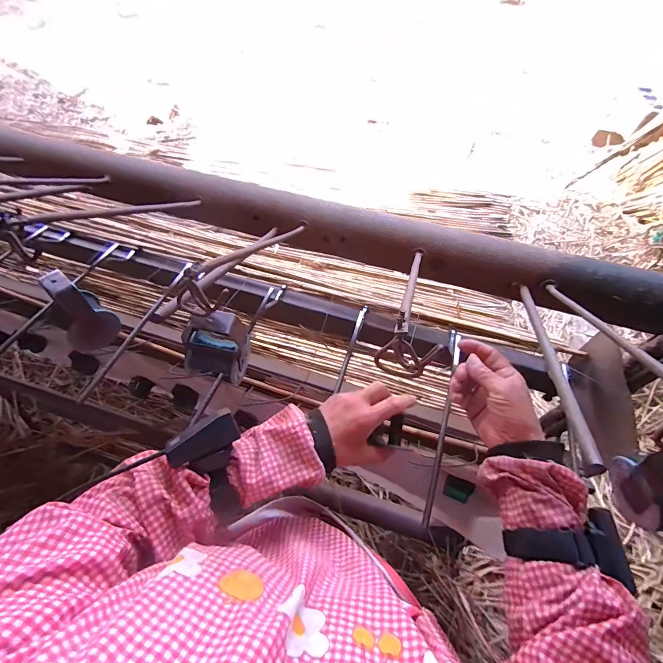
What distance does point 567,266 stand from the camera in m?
0.442

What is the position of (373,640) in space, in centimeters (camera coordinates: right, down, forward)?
(3.0, 22.1, 25.0)

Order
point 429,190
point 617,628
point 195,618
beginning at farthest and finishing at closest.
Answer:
1. point 429,190
2. point 617,628
3. point 195,618

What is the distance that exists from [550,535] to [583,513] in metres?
0.039

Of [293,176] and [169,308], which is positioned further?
[293,176]

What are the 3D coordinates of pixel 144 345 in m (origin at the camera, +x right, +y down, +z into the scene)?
(-0.387, 0.028, 0.722)

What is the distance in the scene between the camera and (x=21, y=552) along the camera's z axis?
9.82 inches

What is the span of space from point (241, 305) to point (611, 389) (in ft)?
2.025

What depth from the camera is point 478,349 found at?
17.11 inches

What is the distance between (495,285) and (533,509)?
0.271 meters

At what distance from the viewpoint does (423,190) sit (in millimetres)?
2355

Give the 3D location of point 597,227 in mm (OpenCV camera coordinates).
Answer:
(1741, -681, 2280)

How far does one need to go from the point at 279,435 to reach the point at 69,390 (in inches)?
64.18

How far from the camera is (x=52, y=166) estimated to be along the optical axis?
2.114ft

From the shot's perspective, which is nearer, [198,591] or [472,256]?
[198,591]

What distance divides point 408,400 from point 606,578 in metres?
0.229

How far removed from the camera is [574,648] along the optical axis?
0.274 m

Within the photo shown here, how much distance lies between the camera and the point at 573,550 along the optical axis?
1.032 feet

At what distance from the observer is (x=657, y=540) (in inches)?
49.74

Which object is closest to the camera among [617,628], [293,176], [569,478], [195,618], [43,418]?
[195,618]

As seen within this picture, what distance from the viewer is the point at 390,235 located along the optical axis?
0.477 metres

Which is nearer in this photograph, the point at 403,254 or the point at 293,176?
the point at 403,254

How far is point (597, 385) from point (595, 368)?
0.095 feet
